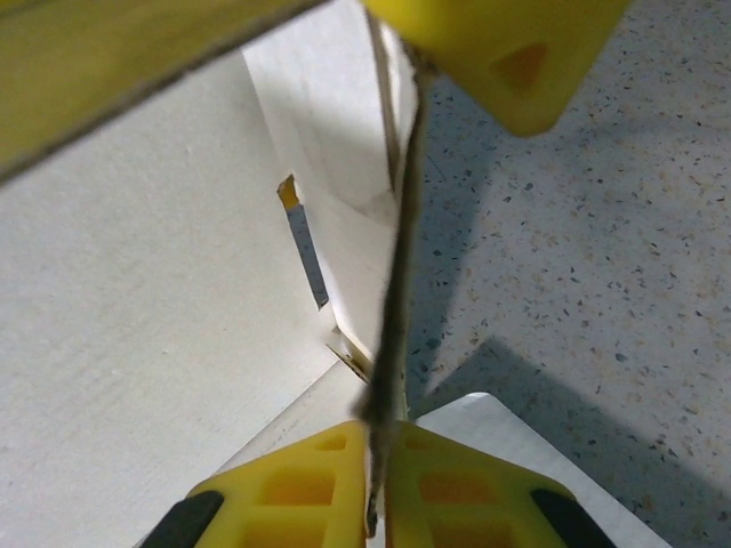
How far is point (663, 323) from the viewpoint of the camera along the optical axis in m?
0.15

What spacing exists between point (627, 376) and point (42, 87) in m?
0.17

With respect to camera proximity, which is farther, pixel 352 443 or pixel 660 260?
pixel 660 260

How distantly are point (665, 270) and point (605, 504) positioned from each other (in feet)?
0.29

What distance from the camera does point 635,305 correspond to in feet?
0.52

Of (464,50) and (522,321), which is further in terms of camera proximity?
(522,321)

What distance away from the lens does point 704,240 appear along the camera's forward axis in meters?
0.17

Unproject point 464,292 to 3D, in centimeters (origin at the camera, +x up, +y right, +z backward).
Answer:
(-0.5, 3.7, -16.9)

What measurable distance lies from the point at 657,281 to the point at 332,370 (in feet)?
0.40

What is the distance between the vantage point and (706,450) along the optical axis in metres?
0.13

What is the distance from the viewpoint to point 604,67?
8.96 inches

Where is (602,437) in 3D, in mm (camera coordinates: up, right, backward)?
(-49, 73, -137)

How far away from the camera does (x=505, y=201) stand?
18.9 cm

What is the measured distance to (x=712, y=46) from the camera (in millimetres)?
228

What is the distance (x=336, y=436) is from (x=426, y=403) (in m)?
0.07

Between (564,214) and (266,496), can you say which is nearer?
(266,496)

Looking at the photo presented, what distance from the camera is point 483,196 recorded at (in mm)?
192
